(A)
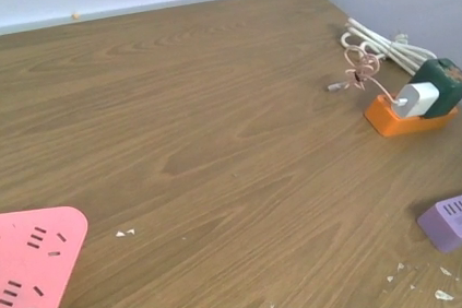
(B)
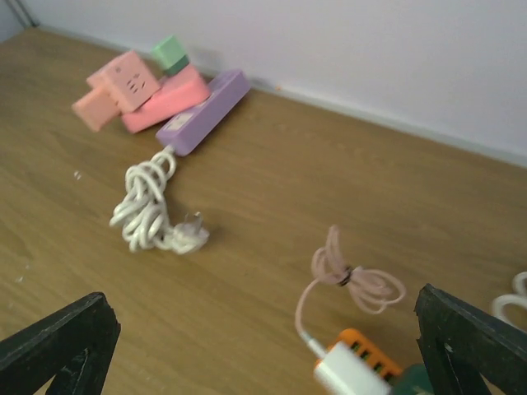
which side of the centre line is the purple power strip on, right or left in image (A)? Right
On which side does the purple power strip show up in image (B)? Left
